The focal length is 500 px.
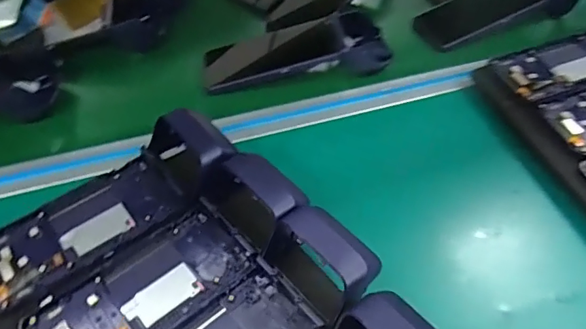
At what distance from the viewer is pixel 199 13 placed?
74.5 centimetres

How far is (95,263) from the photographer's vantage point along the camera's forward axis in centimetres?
42.0

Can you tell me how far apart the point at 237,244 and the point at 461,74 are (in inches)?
13.49

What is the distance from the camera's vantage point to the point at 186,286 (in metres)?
0.401

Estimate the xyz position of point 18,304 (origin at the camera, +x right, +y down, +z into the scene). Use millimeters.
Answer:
(-211, 108, 399)

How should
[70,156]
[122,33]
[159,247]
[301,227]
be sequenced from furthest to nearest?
[122,33]
[70,156]
[159,247]
[301,227]

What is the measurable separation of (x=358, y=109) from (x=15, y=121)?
38.4 cm

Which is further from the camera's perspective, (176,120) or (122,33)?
(122,33)

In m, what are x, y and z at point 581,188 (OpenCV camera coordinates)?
(0.269, 0.023, 0.448)

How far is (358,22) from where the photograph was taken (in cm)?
64.8

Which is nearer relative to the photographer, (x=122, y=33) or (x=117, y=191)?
(x=117, y=191)

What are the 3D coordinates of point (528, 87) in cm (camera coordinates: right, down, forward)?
(26.1, -8.5, 53.4)

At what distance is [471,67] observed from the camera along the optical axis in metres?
0.584

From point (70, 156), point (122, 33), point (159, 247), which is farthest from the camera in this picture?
point (122, 33)

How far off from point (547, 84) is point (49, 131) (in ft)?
1.854

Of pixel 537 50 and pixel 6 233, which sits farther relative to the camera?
pixel 537 50

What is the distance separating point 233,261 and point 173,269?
4.9cm

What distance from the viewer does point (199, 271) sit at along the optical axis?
0.407 m

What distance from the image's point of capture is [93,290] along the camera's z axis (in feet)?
1.319

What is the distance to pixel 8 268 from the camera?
419mm

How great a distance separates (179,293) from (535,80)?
0.431m

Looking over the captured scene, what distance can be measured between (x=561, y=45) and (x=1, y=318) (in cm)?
63.2

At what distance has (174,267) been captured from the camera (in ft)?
1.360
